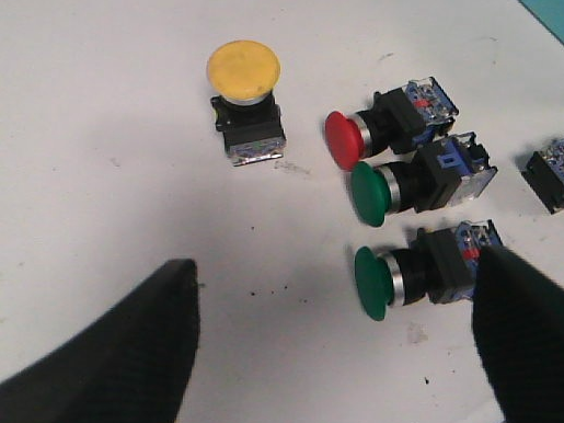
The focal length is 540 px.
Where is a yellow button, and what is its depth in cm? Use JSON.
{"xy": [243, 67], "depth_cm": 26.9}
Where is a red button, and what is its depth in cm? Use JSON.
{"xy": [343, 136], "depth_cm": 30.5}
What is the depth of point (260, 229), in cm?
30.2
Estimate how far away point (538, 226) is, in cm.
32.4
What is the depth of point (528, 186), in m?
0.337
